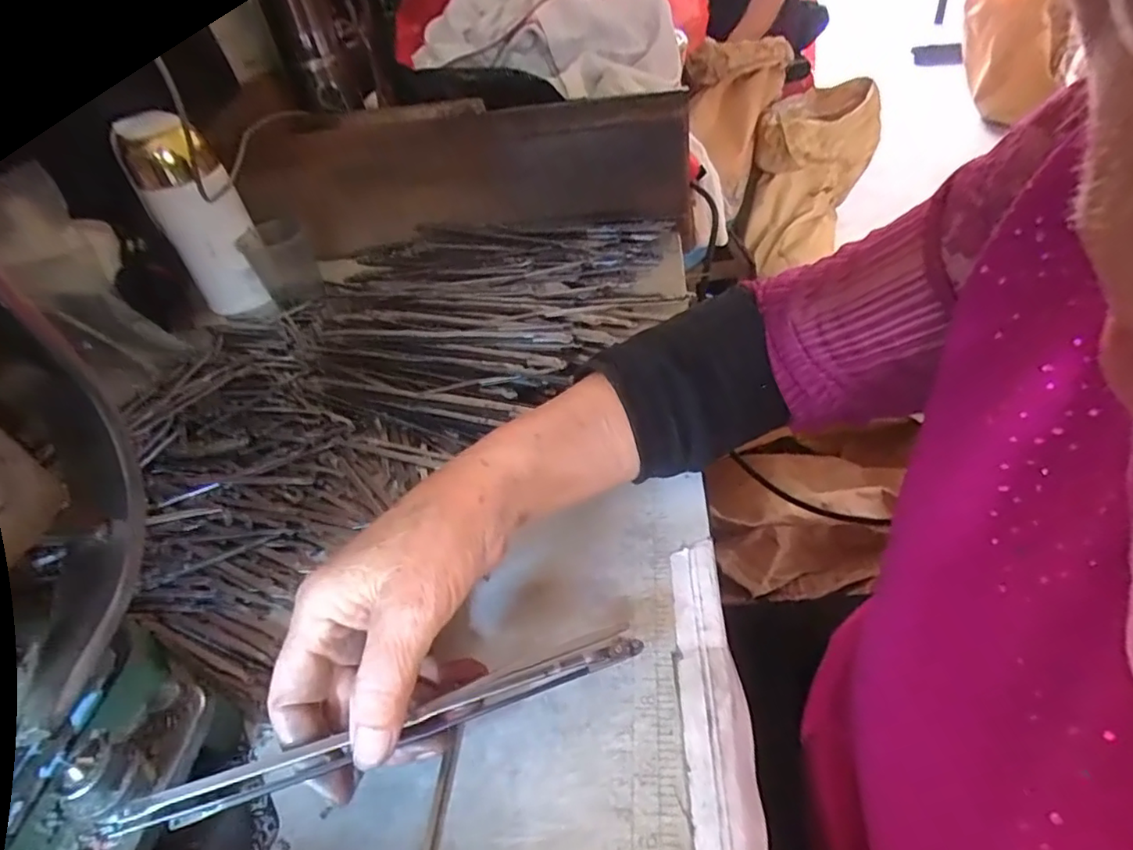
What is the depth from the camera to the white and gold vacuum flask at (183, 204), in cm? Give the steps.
Edges: (140, 112), (259, 309)
Actual span across the line of sight ~ 18.8 cm
Span in pixels = sqrt((259 - 140)**2 + (309 - 112)**2) = 230 px
Focal length ~ 600 px
Distance = focal length * actual span / span in pixels = 600 * 18.8 / 230 = 49.0 cm
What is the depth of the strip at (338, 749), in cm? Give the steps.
Edges: (104, 834), (637, 638)
Actual span across the line of sight ~ 21.3 cm
Span in pixels = sqrt((637 - 104)**2 + (834 - 638)**2) = 568 px
Distance = focal length * actual span / span in pixels = 600 * 21.3 / 568 = 22.5 cm
